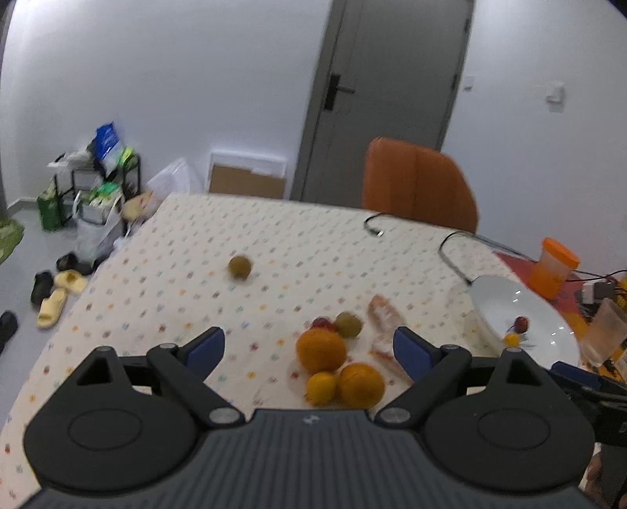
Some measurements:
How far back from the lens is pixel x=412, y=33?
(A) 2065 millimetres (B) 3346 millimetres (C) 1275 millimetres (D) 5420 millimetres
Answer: (C) 1275 millimetres
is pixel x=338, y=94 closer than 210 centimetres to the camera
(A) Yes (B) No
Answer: (A) Yes
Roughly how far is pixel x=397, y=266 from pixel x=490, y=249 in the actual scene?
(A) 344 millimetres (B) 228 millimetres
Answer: (A) 344 millimetres
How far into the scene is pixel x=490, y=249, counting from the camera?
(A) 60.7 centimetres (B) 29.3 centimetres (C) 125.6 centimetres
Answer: (A) 60.7 centimetres
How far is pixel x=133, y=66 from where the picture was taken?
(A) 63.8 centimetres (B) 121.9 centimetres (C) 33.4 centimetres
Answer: (B) 121.9 centimetres
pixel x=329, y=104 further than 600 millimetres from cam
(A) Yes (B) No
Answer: (A) Yes
